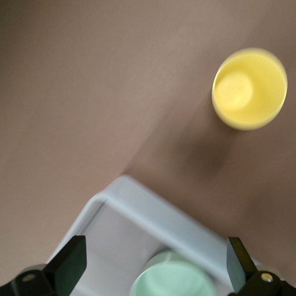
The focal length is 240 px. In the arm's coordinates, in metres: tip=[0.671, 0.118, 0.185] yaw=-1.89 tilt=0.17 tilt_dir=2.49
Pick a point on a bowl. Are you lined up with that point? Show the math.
Bowl: at (174, 280)
Going straight down, the gripper lands at: (173, 160)
Error right in the image ≈ -0.001 m
Error up in the image ≈ -0.210 m
Image right, in the arm's axes = (cos(yaw), sin(yaw)) = (cos(-1.89), sin(-1.89)) = (-0.314, -0.949)
Image up, in the arm's axes = (-sin(yaw), cos(yaw)) = (0.949, -0.314)
Move = error right · image right + error up · image up = -0.001 · (-0.314, -0.949) + (-0.210) · (0.949, -0.314) = (-0.199, 0.067) m
New position = tip + move = (0.671, 0.118) + (-0.199, 0.067) = (0.472, 0.185) m
Distance to move = √((-0.199)² + 0.067²) = 0.210 m
Lined up (within 0.02 m)? 0.210 ≥ 0.02, so no
